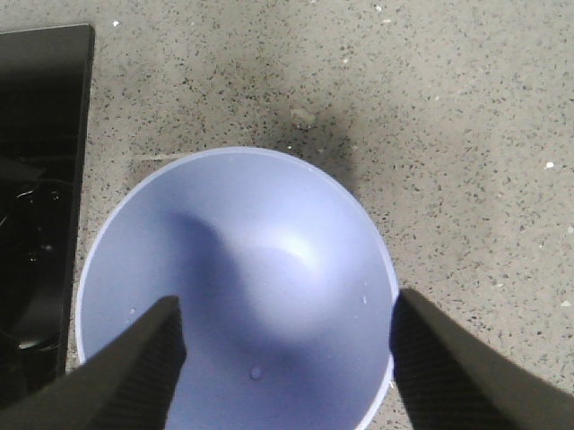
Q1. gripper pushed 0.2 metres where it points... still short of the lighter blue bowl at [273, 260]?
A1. No.

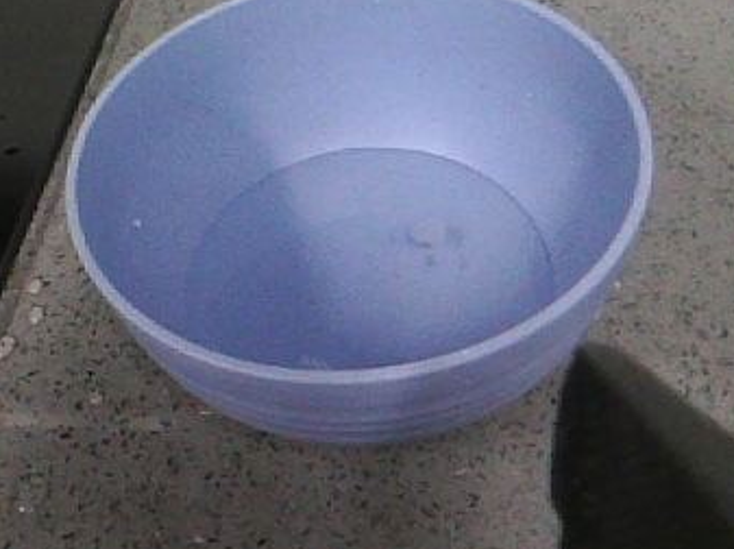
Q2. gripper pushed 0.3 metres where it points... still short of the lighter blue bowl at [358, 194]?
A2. No.

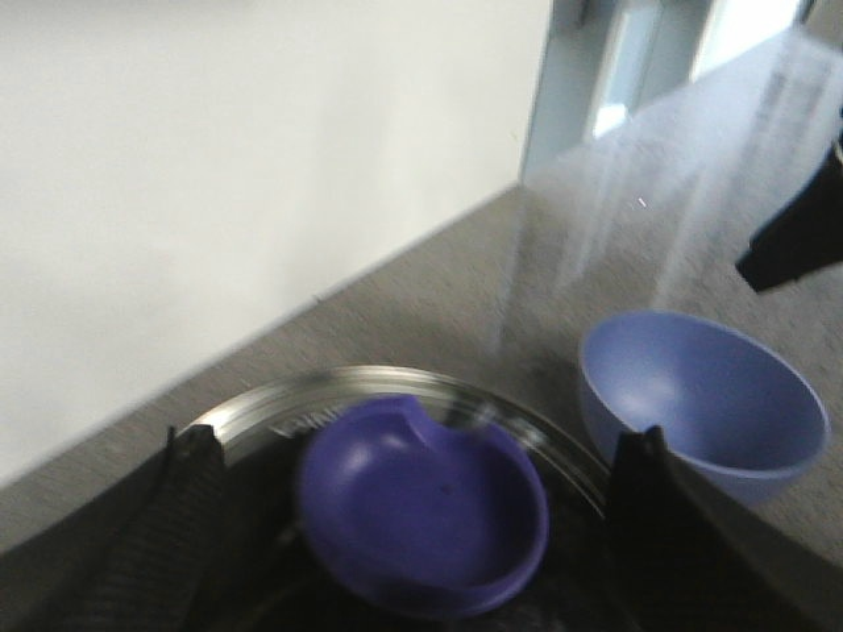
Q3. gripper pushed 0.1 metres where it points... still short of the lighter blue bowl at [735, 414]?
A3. Yes.

